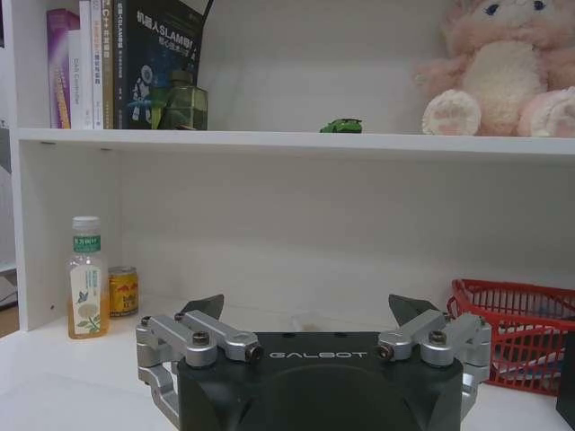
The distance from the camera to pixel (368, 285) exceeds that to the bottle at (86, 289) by 11.7 centimetres.
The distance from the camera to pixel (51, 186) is 63.3 centimetres.
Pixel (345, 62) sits 66.3 centimetres from the camera.
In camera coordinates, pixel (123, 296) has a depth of 66.7 centimetres.
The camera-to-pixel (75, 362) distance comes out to 52.4 centimetres.
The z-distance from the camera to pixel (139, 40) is 58.7 centimetres.
